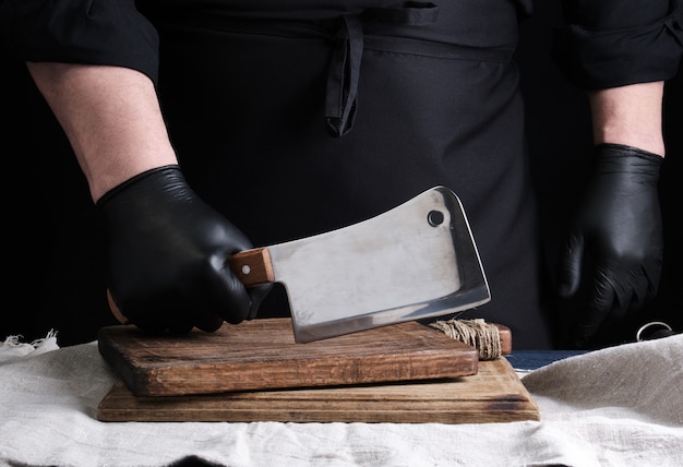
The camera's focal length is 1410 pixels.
Taking depth into account, the wooden cutting board near (346, 403) and the wooden cleaver handle near (238, 263) are 17.1 centimeters apart.
From one end to the other, the wooden cutting board near (346, 403) is roughly 30.8 centimeters.
The distance between the lens and the meat cleaver is 106.9 centimeters.
Measured along its longest side, the wooden cleaver handle near (238, 263) is about 12.9 centimeters.
The span of the black latex glove near (615, 238) from edge to edge is 9.7 centimeters.
